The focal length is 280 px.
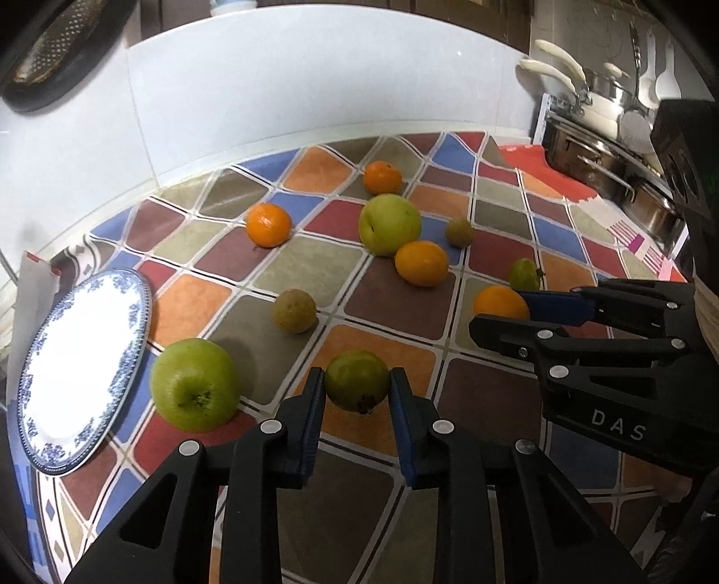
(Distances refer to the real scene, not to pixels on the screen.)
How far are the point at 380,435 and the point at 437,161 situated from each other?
385mm

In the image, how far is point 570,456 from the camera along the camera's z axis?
0.11m

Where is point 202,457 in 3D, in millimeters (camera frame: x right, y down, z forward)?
(-45, 45, 63)

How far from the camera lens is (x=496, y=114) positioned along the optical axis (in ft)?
1.31

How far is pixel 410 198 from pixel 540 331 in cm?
23.3

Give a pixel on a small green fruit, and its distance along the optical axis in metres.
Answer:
(357, 381), 0.110 metres

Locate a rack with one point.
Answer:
(597,134)

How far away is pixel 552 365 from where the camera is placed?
3.10 inches

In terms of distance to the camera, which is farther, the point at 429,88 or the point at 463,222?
the point at 429,88

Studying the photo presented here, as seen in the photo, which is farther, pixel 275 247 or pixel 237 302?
pixel 275 247

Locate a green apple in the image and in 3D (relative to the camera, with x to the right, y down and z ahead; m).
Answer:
(193, 383), at (-0.075, 0.036, 0.108)

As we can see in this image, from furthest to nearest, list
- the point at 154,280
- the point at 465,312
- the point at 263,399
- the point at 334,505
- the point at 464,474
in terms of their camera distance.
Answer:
the point at 154,280 → the point at 465,312 → the point at 263,399 → the point at 334,505 → the point at 464,474

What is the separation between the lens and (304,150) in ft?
0.98

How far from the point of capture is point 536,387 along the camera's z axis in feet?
0.47

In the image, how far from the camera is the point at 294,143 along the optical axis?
1.010 feet

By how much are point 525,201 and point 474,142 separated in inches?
6.31

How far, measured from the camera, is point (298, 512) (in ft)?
0.34

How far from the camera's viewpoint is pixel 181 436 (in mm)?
124

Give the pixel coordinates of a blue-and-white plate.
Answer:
(76,373)

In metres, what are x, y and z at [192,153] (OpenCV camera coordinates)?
(-0.204, -0.188, 0.260)

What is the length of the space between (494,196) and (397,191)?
135mm
